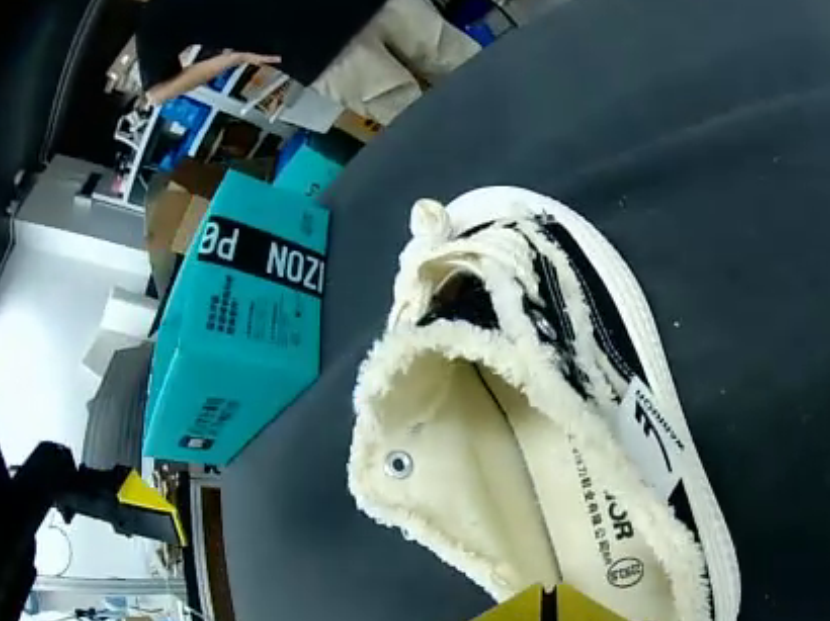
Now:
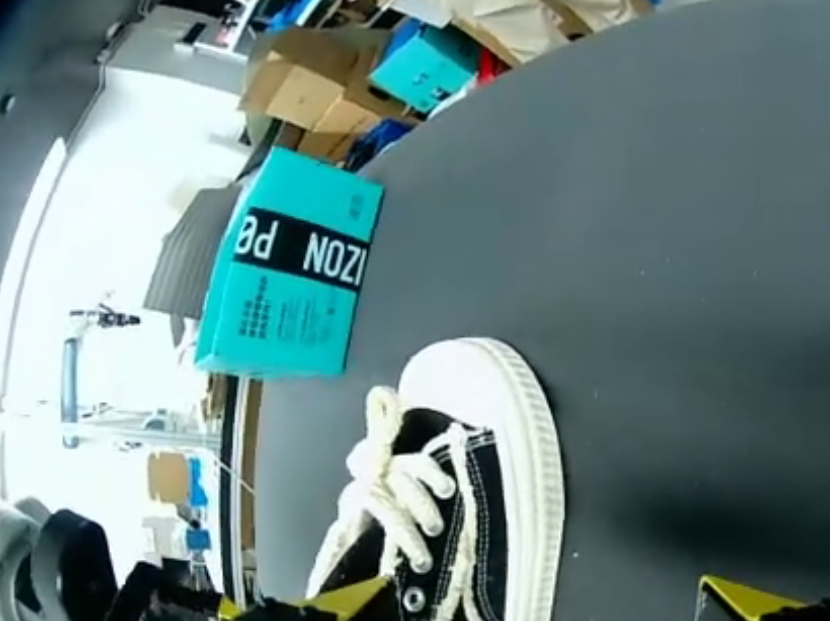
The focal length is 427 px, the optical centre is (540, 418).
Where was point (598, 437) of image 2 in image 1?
[642, 217]
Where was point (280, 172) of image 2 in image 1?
[235, 188]
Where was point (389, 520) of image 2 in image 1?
[480, 260]
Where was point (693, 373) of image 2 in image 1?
[693, 143]
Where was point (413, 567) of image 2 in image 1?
[526, 300]
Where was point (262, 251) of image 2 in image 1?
[225, 253]
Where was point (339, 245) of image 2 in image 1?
[298, 255]
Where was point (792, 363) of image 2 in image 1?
[756, 110]
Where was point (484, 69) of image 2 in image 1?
hidden
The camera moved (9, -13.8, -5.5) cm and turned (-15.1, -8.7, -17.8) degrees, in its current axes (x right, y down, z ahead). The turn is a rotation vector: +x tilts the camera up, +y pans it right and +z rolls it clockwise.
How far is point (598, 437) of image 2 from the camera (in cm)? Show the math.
In image 1: (642, 217)
Lens distortion: too large to triangulate
Depth by eye ≈ 21.4 cm
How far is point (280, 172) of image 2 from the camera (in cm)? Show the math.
In image 1: (235, 188)
Lens distortion: too large to triangulate
Depth by eye ≈ 31.2 cm
